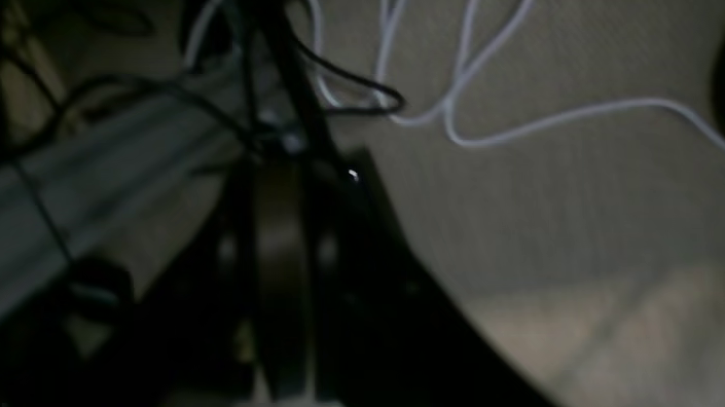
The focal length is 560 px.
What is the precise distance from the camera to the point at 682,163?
57.1 centimetres

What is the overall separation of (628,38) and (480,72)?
0.408 ft

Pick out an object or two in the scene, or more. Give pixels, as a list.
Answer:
- looped white cord (464, 72)

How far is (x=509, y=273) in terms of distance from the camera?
0.643 m

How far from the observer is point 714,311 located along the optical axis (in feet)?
2.029

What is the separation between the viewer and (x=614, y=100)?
0.553 meters

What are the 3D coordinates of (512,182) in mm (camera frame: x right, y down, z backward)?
(151, -20, -600)

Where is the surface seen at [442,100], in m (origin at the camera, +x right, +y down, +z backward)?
(0.075, -0.098, -0.565)

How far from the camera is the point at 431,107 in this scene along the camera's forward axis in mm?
572

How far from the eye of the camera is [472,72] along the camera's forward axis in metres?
0.551

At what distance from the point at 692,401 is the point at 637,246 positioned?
20.3 centimetres

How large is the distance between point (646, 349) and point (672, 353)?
2.5 cm

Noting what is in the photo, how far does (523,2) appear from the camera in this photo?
0.521 metres

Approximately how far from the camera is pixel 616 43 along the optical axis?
53.2 centimetres

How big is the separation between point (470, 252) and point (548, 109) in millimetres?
171
